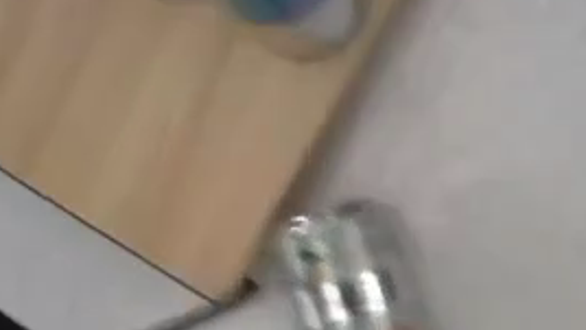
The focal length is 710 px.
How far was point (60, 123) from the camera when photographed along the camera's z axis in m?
0.348

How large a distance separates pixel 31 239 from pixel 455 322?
0.237 meters

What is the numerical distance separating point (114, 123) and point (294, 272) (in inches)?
4.43

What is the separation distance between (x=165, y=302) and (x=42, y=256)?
78 millimetres

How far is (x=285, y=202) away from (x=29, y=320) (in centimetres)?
17.7

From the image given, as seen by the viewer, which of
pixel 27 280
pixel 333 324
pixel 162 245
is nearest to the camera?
pixel 333 324

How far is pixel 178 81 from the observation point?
335mm

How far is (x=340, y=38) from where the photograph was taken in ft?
0.990

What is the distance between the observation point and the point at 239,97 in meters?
0.328

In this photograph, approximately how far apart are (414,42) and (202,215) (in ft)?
0.438

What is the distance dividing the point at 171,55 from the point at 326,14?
96 millimetres

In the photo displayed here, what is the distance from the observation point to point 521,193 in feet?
1.110

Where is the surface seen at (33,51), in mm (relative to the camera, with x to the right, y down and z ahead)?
(-127, -55, 353)

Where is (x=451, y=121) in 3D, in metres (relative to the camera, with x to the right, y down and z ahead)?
(0.077, -0.021, 0.348)

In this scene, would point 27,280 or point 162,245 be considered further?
point 27,280

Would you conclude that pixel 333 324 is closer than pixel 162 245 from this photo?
Yes

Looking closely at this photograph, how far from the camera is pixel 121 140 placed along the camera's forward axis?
0.340 meters

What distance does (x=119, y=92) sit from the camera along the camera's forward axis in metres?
0.342

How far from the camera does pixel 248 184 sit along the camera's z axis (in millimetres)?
324

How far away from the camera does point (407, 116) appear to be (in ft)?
1.158

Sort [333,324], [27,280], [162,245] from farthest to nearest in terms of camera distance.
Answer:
[27,280]
[162,245]
[333,324]

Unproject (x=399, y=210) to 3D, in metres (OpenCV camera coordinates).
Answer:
(0.052, 0.023, 0.351)
